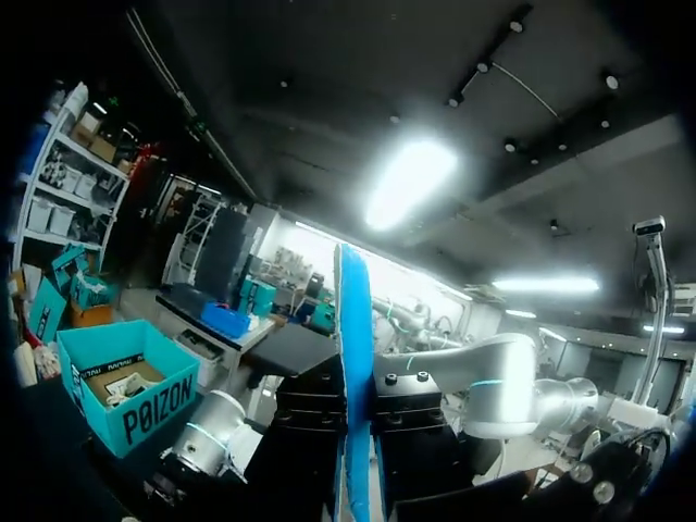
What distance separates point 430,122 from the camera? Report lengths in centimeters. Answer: About 158.2 centimeters
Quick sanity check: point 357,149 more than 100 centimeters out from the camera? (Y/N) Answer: Y
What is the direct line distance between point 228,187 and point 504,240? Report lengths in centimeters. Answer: About 479.2 centimeters
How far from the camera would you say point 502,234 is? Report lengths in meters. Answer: About 2.525 meters
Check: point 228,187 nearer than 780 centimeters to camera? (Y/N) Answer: Y
